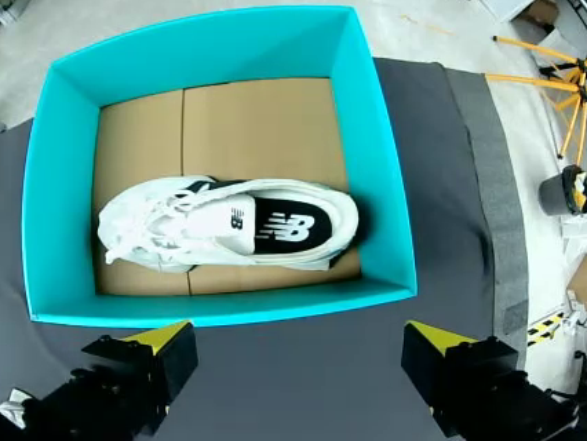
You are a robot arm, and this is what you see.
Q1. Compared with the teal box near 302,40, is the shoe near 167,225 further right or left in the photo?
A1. left

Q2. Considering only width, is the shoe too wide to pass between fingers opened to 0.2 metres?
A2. no

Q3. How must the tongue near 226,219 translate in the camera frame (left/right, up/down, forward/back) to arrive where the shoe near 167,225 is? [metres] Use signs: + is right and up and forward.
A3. [-0.060, -0.005, 0.000]

